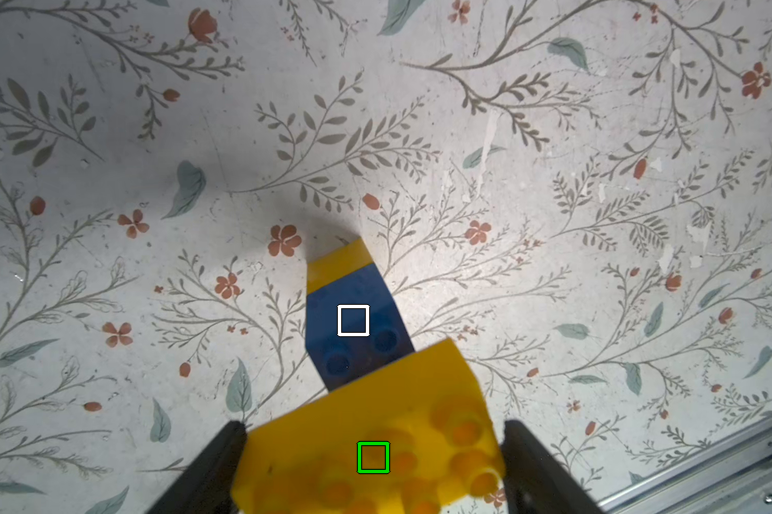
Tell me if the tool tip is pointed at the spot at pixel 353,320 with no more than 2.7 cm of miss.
Yes.

